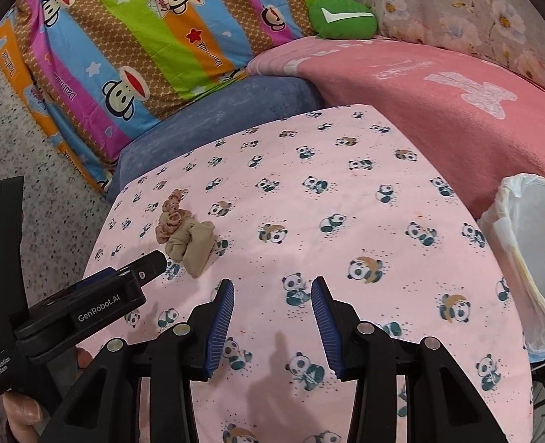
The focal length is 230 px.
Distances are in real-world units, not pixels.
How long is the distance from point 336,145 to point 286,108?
42.3cm

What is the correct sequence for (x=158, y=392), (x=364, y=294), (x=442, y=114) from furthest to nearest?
1. (x=442, y=114)
2. (x=364, y=294)
3. (x=158, y=392)

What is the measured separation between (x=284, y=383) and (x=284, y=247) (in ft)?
0.47

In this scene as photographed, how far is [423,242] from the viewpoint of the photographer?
20.5 centimetres

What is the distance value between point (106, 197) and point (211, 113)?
0.59 m

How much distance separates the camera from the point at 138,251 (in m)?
0.34

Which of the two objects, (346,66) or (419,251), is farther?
(346,66)

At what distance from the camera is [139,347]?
69 millimetres

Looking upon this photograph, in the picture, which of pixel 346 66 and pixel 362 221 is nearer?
pixel 362 221

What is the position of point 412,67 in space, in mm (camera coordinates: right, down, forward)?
(373, -419, 432)

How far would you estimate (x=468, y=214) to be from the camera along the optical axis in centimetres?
20.2

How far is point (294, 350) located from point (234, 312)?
0.248ft

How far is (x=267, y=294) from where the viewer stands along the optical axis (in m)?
0.23

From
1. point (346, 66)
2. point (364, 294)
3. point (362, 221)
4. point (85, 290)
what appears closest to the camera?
point (85, 290)

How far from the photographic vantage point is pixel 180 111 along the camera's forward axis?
33.27 inches

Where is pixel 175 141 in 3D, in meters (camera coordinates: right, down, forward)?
(-0.283, -0.237, 0.608)

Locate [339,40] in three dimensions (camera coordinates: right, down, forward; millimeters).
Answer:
(317, -865, 809)

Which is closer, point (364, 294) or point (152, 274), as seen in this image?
point (152, 274)

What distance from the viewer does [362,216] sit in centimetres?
25.2

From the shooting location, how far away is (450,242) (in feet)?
0.63

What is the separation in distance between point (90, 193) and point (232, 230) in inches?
30.15

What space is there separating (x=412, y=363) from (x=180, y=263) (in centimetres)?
28.8

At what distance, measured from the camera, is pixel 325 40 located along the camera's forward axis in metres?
0.85
